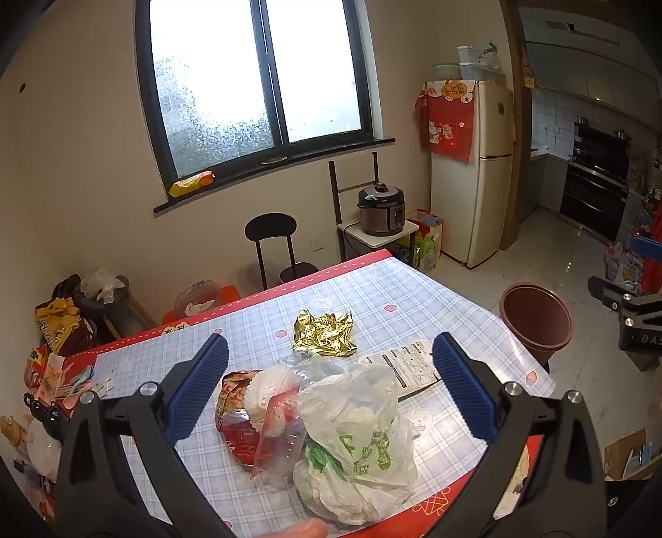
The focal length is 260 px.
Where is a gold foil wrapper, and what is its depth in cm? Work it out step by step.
Location: (325, 335)
Opposite edges: (294, 333), (349, 334)
Span in the image = √((349 - 294)² + (334 - 333)²) = 55 px
Physical span ≈ 11.8 cm
Depth = focal length · physical span / span in the image = 260 · 11.8 / 55 = 55.8 cm
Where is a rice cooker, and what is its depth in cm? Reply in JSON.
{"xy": [380, 204], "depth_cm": 133.8}
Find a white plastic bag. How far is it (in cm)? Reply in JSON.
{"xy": [357, 473], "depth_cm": 25.9}
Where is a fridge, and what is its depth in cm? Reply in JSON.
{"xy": [467, 195], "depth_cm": 150.3}
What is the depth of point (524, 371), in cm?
35.8
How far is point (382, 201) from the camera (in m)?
1.334
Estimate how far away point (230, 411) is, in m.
0.345
